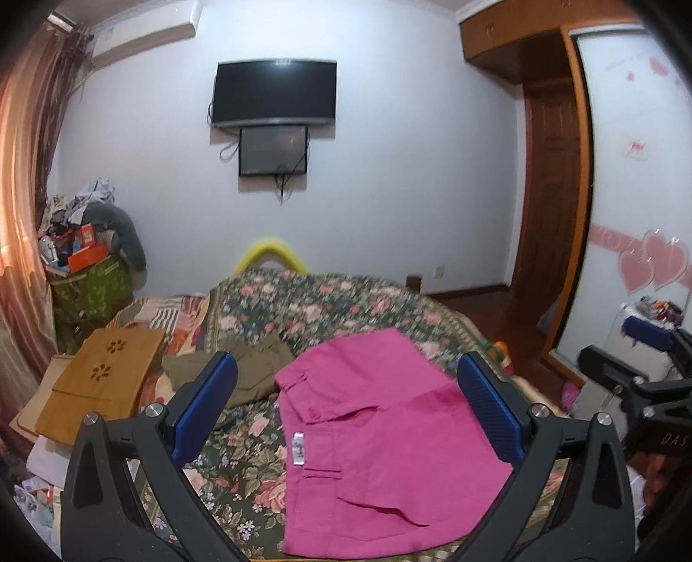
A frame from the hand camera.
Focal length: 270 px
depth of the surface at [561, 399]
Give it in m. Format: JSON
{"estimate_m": 0.912}
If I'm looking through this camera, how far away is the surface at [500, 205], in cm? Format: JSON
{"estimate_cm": 199.9}
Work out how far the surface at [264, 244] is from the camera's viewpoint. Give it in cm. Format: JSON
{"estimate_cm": 156.3}
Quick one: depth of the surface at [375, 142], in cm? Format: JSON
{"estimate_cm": 154.4}
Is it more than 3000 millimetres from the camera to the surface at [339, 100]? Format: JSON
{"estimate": false}
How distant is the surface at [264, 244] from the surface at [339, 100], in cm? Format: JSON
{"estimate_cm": 102.0}
